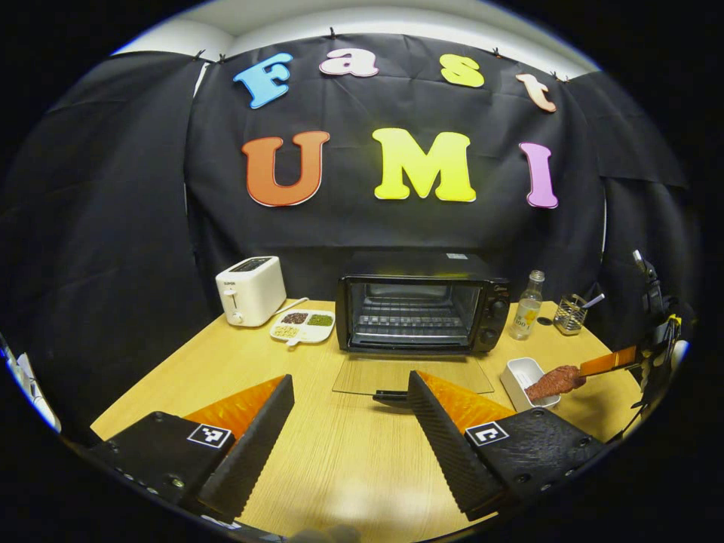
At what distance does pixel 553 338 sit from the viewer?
0.446 m

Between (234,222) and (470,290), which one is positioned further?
(234,222)

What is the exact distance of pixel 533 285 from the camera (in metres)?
0.431

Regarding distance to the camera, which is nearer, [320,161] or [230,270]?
[230,270]

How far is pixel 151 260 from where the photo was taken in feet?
1.730

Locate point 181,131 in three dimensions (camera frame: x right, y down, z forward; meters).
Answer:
(-0.599, -0.546, 0.498)

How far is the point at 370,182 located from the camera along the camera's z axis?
2.212ft

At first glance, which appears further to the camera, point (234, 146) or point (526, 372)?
point (234, 146)

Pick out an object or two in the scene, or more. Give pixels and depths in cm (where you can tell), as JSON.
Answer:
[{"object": "white tray", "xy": [519, 374]}, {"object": "black electric oven", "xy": [420, 314], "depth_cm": 54.3}, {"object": "white toaster", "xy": [250, 289], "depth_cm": 51.4}, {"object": "wire holder", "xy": [569, 314]}, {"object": "small clear bottle", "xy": [526, 305]}]

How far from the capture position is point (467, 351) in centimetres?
43.0

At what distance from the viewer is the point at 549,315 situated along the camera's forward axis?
0.555 metres

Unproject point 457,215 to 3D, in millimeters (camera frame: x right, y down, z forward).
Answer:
(290, -194, 675)

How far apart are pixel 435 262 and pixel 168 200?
31.44 inches

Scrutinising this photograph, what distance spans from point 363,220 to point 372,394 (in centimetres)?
53.3

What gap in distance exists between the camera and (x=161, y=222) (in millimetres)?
542

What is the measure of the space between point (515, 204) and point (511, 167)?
0.462ft

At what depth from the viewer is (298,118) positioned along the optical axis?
0.620 metres

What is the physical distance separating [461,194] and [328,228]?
1.409 feet
